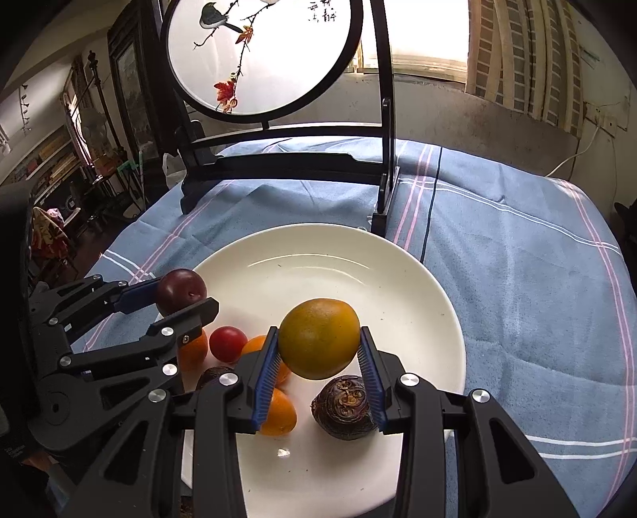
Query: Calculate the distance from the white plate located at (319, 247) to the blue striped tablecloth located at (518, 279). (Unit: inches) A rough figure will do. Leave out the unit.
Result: 9
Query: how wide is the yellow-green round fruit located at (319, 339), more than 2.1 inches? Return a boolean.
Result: false
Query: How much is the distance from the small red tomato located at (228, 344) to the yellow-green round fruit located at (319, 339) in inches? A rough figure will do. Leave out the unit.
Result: 4
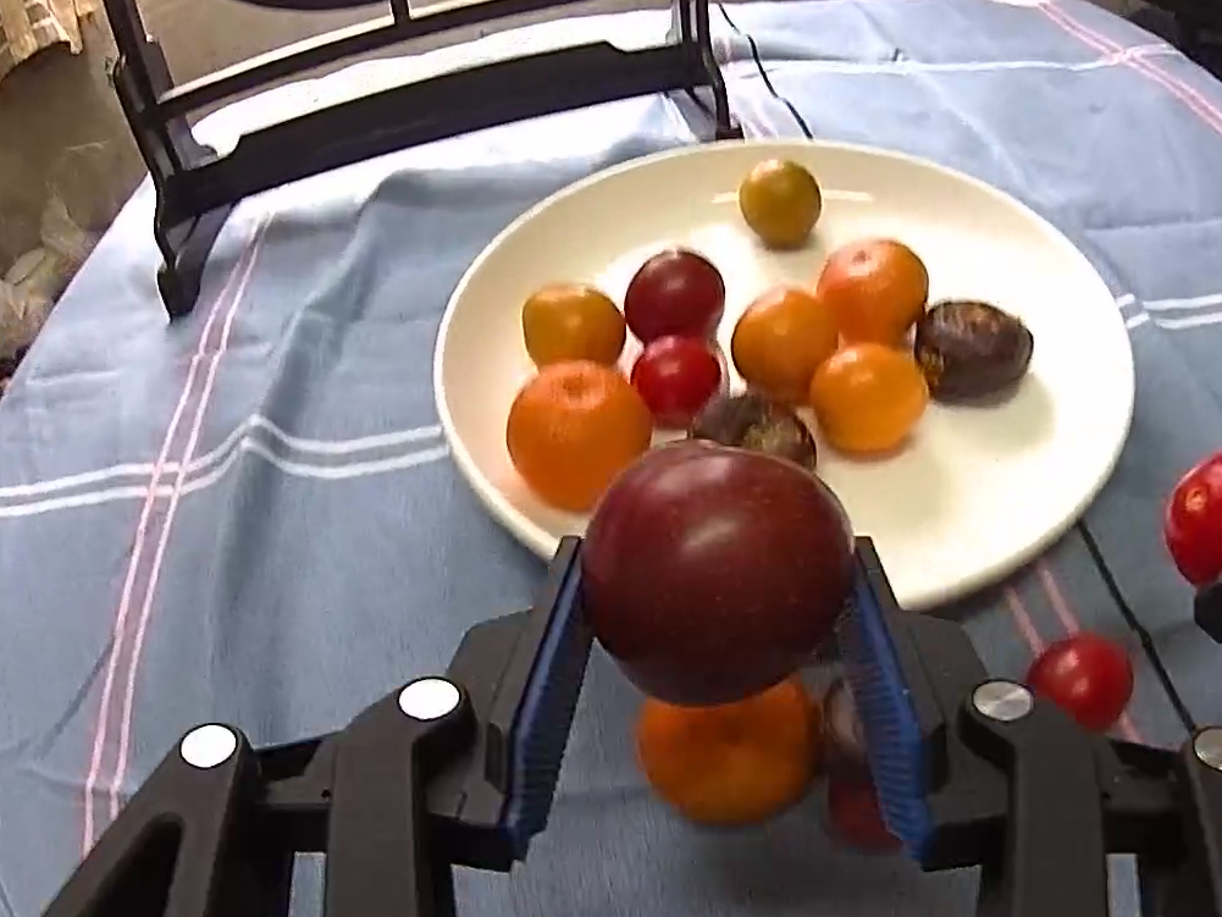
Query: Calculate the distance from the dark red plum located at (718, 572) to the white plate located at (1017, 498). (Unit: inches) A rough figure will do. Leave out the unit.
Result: 6
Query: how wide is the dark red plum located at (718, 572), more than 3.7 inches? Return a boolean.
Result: false
